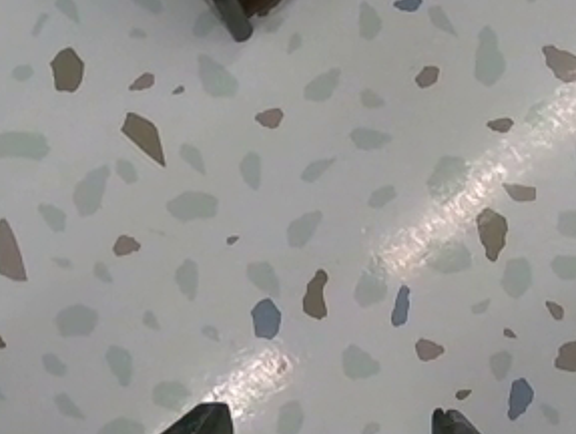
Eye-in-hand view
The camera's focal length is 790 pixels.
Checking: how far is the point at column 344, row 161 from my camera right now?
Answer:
Approximately 0.320 m
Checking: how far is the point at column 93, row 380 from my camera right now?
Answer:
Approximately 0.321 m
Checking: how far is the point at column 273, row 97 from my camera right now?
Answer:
Approximately 0.330 m
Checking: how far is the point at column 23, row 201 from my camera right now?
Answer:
Approximately 0.340 m
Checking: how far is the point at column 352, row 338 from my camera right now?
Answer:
Approximately 0.306 m
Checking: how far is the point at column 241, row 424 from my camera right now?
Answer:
Approximately 0.308 m
